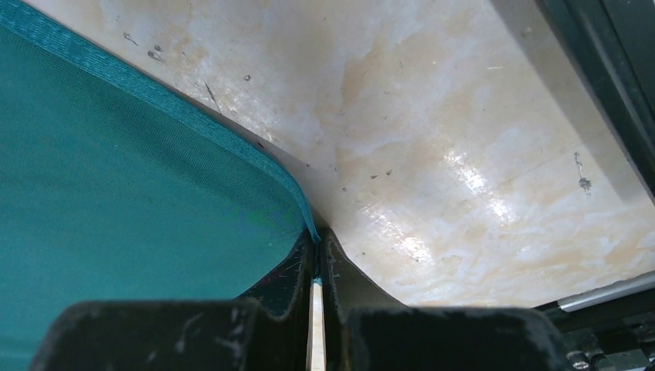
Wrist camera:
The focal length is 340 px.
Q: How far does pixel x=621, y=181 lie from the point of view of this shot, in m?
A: About 0.12 metres from the camera.
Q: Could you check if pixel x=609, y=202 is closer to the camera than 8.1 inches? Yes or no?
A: Yes
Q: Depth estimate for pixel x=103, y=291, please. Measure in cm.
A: Estimated at 19 centimetres.
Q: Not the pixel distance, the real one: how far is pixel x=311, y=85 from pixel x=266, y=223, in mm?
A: I'd say 68 millimetres.
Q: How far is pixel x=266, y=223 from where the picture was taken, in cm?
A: Maybe 15 centimetres.
